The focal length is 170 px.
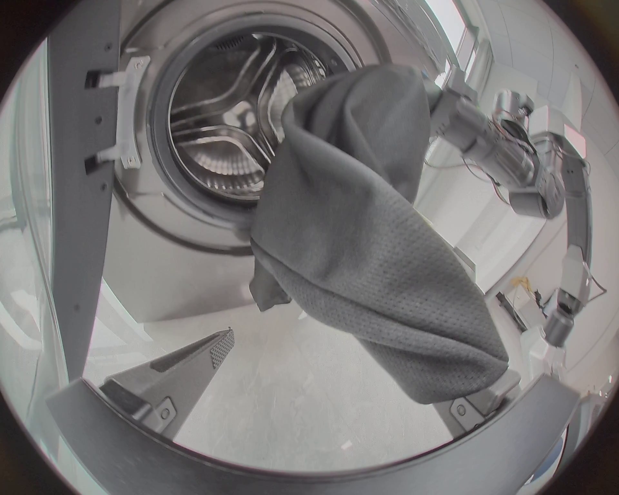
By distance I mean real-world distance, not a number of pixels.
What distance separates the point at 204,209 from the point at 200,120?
306mm

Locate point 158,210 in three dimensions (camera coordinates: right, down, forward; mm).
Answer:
(-218, -52, 188)

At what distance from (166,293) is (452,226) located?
8.579 ft

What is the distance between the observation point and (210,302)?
1.222 ft

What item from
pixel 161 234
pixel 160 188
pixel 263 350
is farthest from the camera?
pixel 263 350

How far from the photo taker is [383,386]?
406 millimetres

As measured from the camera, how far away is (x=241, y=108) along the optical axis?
34.2 centimetres

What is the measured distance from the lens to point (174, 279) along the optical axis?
0.270m

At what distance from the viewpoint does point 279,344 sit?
1.412 feet

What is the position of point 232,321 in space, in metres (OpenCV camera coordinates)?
(-0.219, 0.213, 0.429)

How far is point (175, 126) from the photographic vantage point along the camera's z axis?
293 mm

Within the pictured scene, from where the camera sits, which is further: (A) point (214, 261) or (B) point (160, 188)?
(A) point (214, 261)

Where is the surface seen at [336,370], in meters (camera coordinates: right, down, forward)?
(0.080, 0.363, 0.417)

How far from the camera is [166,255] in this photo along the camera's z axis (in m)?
0.230

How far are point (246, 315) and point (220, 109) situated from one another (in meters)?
0.575

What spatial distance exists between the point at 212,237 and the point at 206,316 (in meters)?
0.278

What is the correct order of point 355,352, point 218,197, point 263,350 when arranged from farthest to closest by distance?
point 355,352
point 263,350
point 218,197

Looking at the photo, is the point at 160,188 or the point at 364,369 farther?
the point at 364,369

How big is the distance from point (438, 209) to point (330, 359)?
7.384ft

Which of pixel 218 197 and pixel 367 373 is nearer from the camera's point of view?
pixel 218 197

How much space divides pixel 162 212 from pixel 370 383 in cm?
65.6

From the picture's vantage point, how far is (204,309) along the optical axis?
0.382m

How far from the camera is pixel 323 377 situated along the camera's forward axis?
1.282 feet
